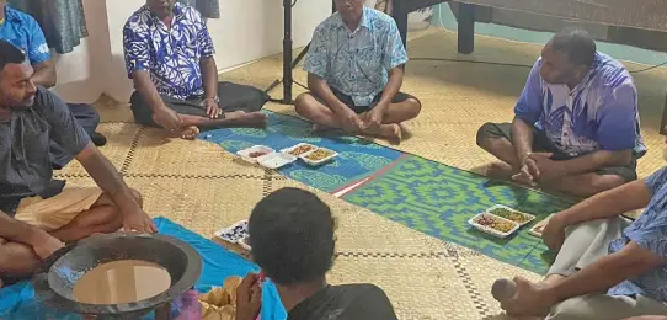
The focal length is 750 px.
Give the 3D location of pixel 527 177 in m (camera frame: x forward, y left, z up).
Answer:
(3.24, -0.84, -0.08)

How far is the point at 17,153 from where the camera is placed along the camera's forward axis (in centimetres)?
248

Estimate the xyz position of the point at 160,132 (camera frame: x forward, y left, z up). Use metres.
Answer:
(4.04, 0.92, 0.15)

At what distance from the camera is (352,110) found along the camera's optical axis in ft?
13.2

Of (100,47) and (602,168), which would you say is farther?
(100,47)

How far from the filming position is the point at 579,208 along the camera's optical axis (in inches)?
104

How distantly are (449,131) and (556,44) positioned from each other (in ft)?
3.86

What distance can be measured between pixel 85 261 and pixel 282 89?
2756mm

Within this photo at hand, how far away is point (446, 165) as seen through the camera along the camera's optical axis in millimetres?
3617

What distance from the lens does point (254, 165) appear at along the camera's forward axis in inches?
141

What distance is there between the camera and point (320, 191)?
3.31 meters

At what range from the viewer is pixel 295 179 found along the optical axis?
11.3ft

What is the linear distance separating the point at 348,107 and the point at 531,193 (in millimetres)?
1156

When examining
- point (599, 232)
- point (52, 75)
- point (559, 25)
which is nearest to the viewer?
point (599, 232)

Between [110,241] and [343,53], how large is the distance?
2093 millimetres

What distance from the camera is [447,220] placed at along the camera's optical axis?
3050 mm

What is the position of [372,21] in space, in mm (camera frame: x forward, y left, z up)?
(4010, -206, 735)

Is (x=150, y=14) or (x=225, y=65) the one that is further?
(x=225, y=65)

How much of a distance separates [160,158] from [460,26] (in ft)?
9.62

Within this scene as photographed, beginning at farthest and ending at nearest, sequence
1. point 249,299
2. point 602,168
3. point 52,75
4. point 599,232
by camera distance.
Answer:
point 52,75, point 602,168, point 599,232, point 249,299

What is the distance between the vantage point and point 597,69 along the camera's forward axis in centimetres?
307

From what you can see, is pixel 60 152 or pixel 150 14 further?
pixel 150 14

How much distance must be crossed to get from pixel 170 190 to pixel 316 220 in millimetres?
2011
